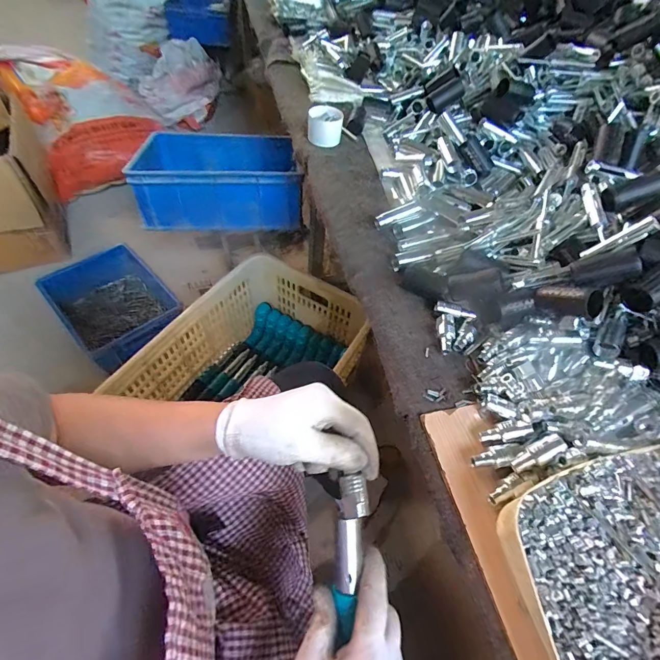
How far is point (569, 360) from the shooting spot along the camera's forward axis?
17.34 inches

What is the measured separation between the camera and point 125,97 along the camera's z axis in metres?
1.466

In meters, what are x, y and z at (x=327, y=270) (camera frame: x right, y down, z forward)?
(-0.007, -0.192, 1.237)

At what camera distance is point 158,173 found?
2.771 ft

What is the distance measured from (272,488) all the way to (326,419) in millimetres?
206

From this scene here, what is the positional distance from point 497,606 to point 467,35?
1.058 metres

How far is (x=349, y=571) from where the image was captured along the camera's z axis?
1.032 feet

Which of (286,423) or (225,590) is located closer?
(286,423)

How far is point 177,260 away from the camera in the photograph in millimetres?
1393

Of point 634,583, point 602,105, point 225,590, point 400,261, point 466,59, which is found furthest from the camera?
point 466,59

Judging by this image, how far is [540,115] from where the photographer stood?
72.6 centimetres

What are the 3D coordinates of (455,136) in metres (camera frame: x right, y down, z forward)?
(0.219, -0.337, 0.666)

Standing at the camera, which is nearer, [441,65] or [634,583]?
[634,583]

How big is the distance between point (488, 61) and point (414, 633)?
1.188 meters

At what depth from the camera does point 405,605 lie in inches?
31.94

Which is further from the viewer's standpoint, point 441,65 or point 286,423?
point 441,65

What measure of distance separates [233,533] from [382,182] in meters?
0.595

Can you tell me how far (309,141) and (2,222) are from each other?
0.977m

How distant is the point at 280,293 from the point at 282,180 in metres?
0.286

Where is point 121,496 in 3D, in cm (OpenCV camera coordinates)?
(-13.8, 11.1, 25.4)

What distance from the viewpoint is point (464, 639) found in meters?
0.751

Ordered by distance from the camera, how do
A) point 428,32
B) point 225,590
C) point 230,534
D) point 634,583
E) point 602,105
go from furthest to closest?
point 428,32, point 602,105, point 230,534, point 225,590, point 634,583

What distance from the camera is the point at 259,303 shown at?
104.6 cm
